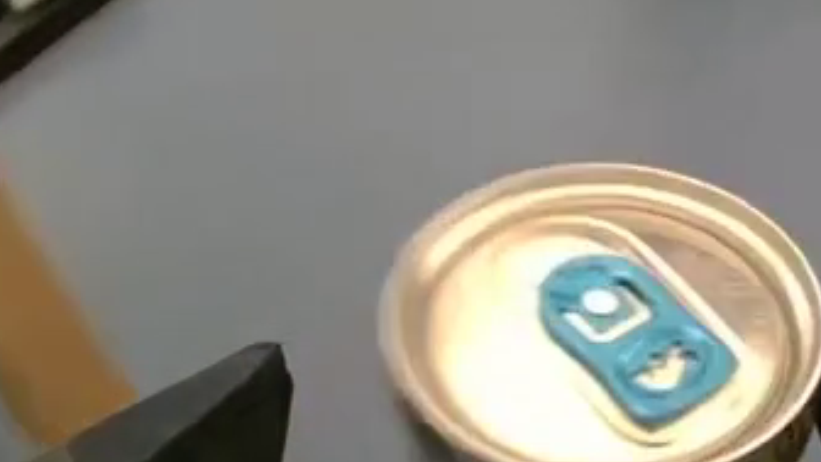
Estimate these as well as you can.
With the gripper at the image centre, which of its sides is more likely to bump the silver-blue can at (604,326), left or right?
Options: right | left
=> right
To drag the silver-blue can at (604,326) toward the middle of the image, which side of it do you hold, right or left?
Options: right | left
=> left
